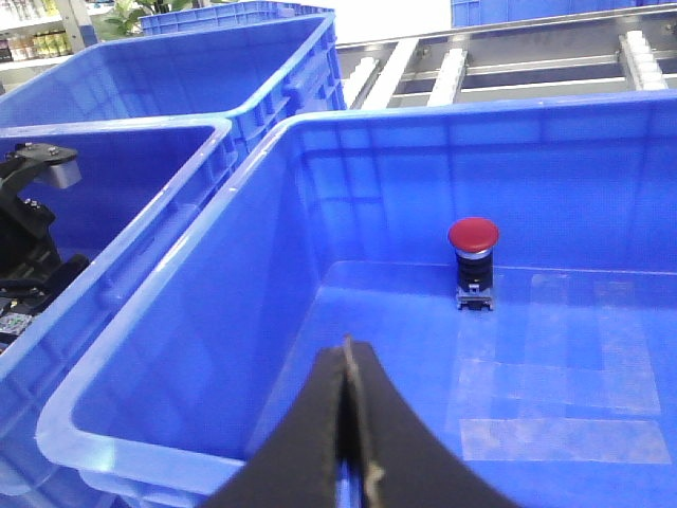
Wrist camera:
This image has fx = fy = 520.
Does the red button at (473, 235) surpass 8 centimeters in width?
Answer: Nope.
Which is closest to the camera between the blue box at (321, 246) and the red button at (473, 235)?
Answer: The red button.
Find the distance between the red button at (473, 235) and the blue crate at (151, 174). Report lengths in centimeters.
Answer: 33.1 centimeters.
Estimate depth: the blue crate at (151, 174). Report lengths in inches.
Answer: 21.3 inches.
